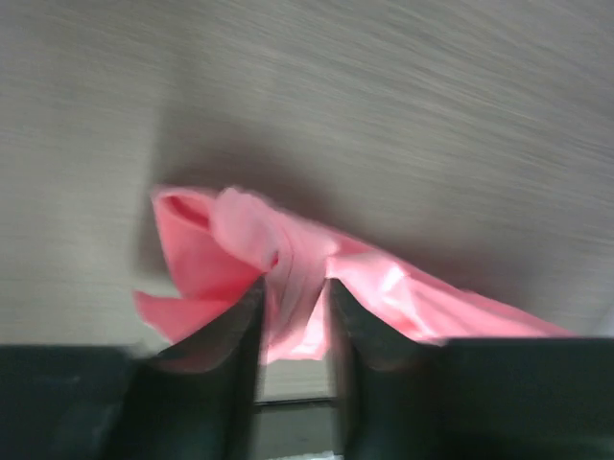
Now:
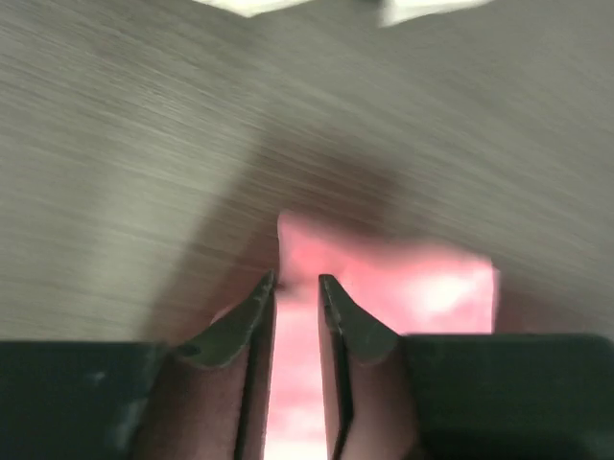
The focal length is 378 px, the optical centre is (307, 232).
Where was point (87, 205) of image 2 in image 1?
[63, 194]
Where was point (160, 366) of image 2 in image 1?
on the gripper
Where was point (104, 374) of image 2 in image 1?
on the gripper
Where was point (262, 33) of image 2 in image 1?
out of view
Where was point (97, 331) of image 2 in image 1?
[98, 318]
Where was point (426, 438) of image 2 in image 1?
on the gripper
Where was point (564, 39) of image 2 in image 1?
out of view
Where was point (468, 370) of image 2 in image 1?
on the gripper
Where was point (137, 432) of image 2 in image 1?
on the gripper
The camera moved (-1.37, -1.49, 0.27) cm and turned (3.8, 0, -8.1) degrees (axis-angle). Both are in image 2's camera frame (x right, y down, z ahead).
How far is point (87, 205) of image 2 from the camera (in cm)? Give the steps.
Same point in image 1: (63, 194)
Lens distortion: small
Corrected for the turn = (63, 194) rotated by (-3.8, 0, 8.1) degrees = (71, 185)
Disparity in y = 185 - 205 = -20 px
Pixels from centre = 185 - 232 = -47 px
Depth = (focal length · move down - pixels from centre · move ahead) / disparity = (378 · (-1.49) - (-47) · 0.27) / (-20) = (-563.22 - (-12.69)) / (-20) = -550.53 / (-20) = 27.5 cm
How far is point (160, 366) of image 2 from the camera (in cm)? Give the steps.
Same point in image 1: it moves with the camera, so can't triangulate
Depth ≈ 4.2 cm
